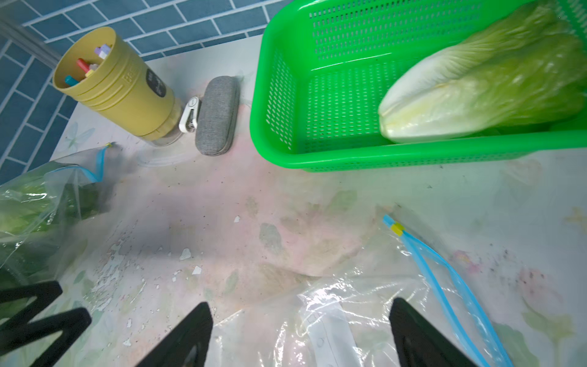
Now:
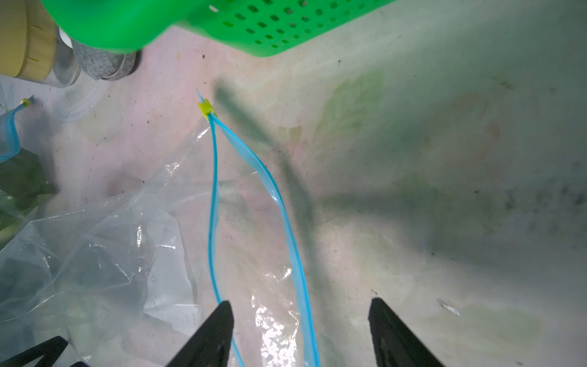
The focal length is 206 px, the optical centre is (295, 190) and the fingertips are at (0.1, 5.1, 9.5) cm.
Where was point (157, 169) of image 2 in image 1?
[220, 210]
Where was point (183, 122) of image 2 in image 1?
[248, 188]
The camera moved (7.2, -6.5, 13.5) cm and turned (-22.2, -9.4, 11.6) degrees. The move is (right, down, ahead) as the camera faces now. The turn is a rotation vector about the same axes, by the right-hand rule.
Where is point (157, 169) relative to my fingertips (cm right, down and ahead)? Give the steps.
In image 1: (220, 210)
Lens distortion: small
With the camera's turn undone = (220, 210) rotated by (22.2, 9.4, -11.6) degrees = (252, 141)
Disparity in x = 252 - 157 = 95 px
Pixels from centre = 252 - 295 = -43 px
Depth = (focal length · move right - pixels from centre · move ahead) / disparity = (206 · 7.2 - (-43) · 13.5) / 95 = (1483.2 - (-580.5)) / 95 = 2063.7 / 95 = 21.7 cm
Right of the camera ≈ -14.6 cm
Down from the camera ≈ -2.0 cm
Offset = (right, down, depth) - fingertips = (-14.6, -2.0, 21.7) - (0.1, 5.1, 9.5) = (-14.7, -7.1, 12.2) cm
Between the fingers? no
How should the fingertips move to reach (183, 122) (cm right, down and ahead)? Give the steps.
In image 1: (248, 188)
Lens distortion: small
With the camera's turn undone = (248, 188) rotated by (22.2, 9.4, -11.6) degrees = (273, 112)
Disparity in x = 273 - 183 = 90 px
Pixels from centre = 273 - 295 = -22 px
Depth = (focal length · move right - pixels from centre · move ahead) / disparity = (206 · 7.2 - (-22) · 13.5) / 90 = (1483.2 - (-297)) / 90 = 1780.2 / 90 = 19.8 cm
Right of the camera ≈ -10.9 cm
Down from the camera ≈ -6.1 cm
Offset = (right, down, depth) - fingertips = (-10.9, -6.1, 19.8) - (0.1, 5.1, 9.5) = (-11.0, -11.2, 10.3) cm
Between the fingers? no
